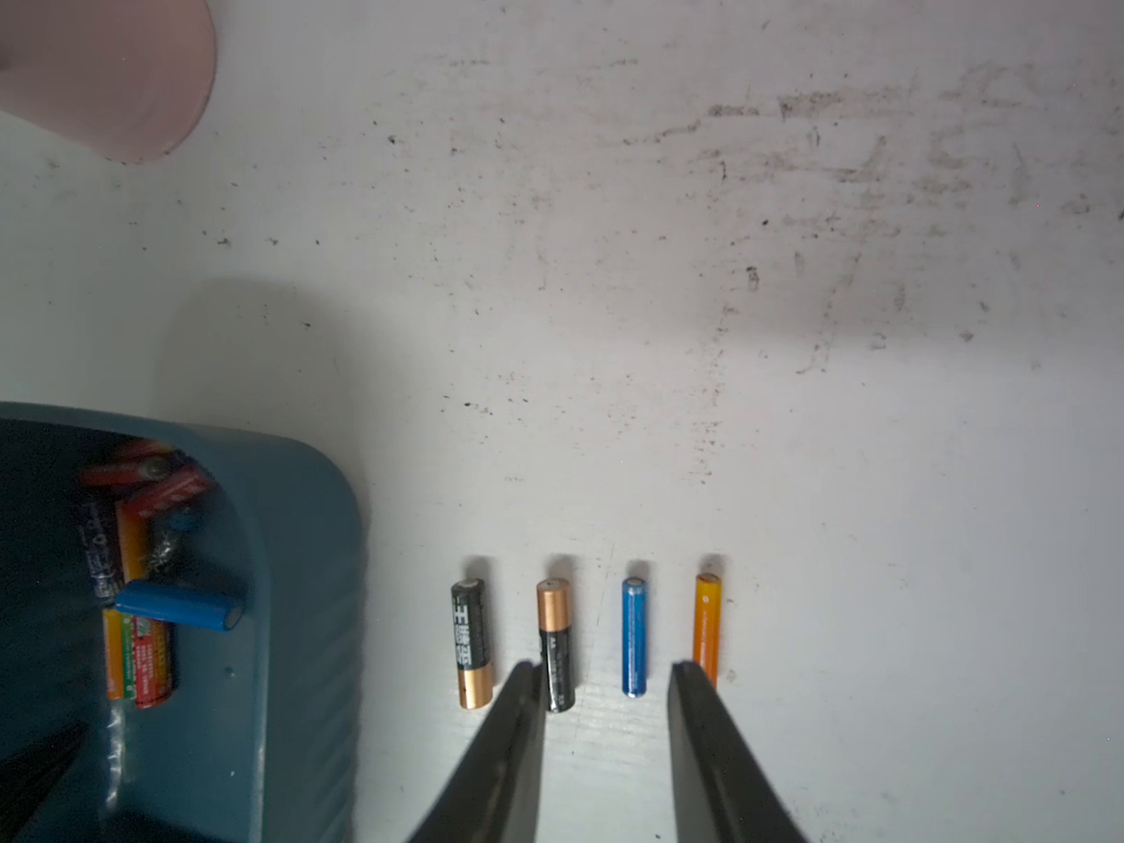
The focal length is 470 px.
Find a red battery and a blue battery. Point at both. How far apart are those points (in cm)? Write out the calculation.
Red battery: at (161, 496), depth ≈ 22.2 cm
Blue battery: at (634, 586), depth ≈ 19.1 cm
Offset across the image ≈ 22.1 cm
Depth offset = 22.2 − 19.1 = 3.1 cm
Total distance = √(offset across the image² + depth offset²) = √(22.1² + 3.1²) = 22.3 cm
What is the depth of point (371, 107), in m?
0.210
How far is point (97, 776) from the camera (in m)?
0.242
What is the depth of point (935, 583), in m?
0.180
